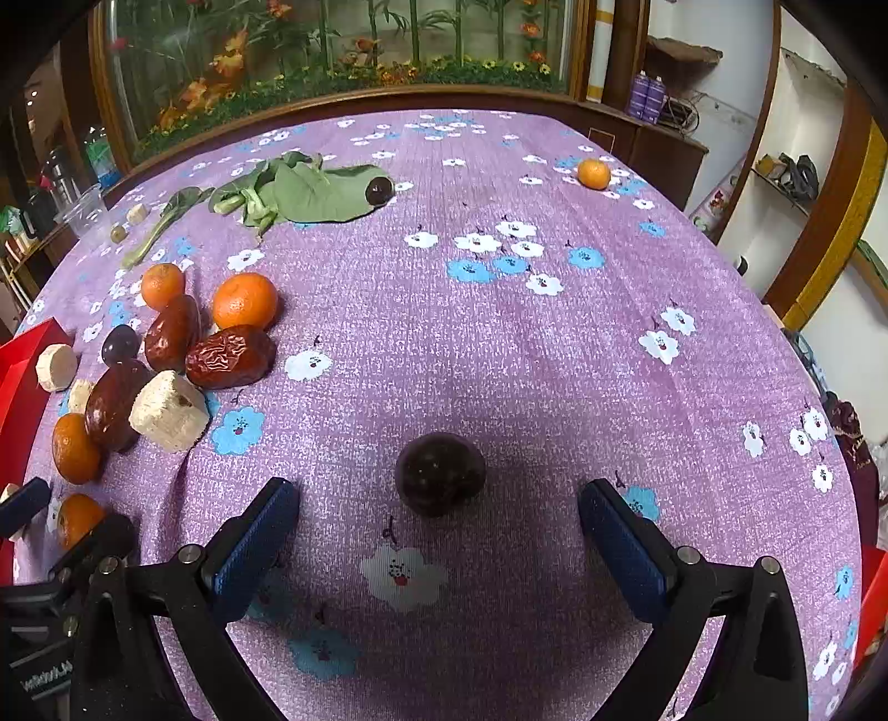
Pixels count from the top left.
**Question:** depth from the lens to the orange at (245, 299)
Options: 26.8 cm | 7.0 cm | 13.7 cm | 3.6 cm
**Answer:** 13.7 cm

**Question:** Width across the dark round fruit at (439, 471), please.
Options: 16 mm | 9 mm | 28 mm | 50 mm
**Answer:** 28 mm

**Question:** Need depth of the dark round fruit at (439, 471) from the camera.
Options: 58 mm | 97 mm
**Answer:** 97 mm

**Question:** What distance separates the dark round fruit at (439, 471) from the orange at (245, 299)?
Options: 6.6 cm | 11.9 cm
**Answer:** 11.9 cm

